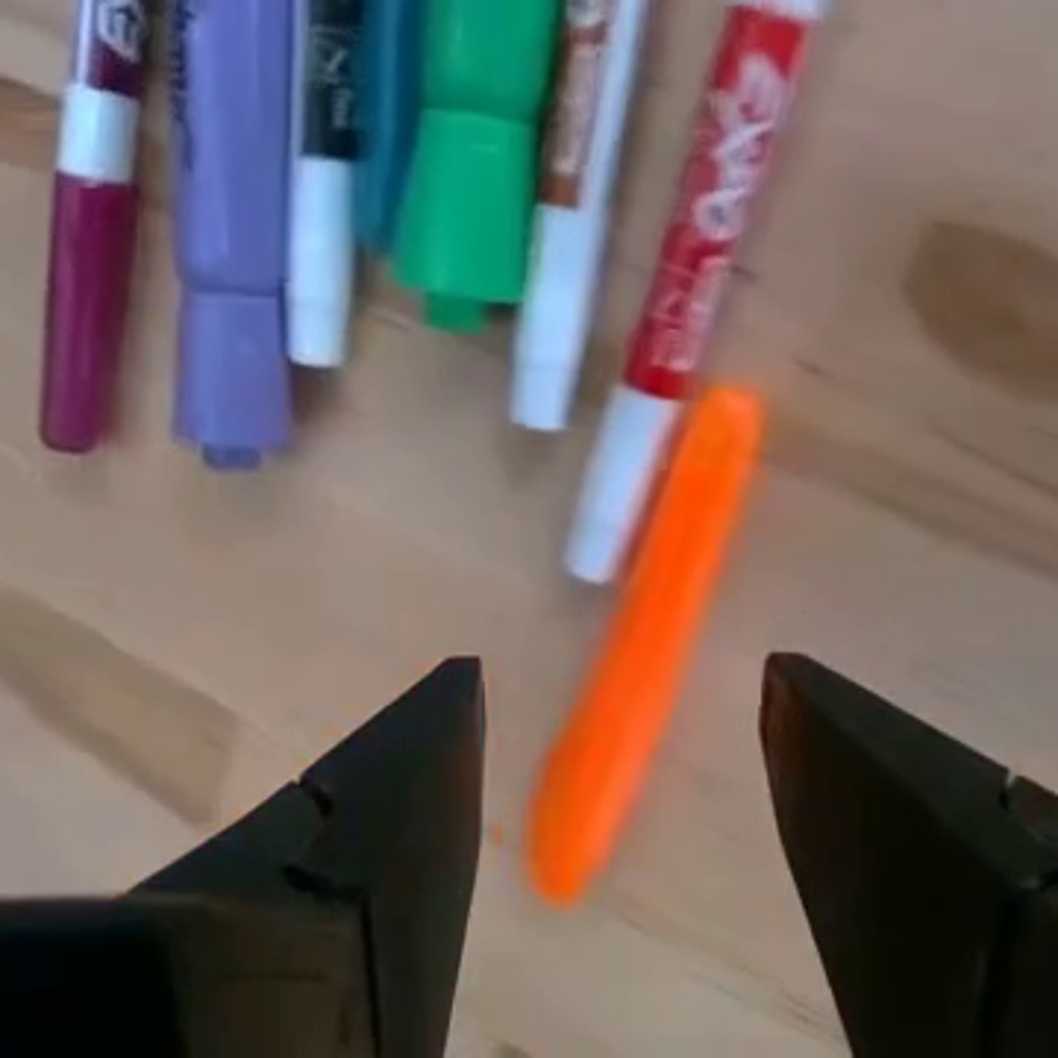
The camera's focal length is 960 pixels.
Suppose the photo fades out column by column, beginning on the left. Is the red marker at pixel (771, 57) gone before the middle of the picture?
No
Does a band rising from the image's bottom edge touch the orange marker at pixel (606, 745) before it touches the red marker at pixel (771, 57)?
Yes
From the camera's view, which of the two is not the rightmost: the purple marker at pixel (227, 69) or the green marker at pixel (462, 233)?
The purple marker
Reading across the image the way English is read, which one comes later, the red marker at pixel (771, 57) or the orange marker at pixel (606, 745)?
The red marker
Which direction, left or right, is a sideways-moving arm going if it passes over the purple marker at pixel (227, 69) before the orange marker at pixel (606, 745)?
Right
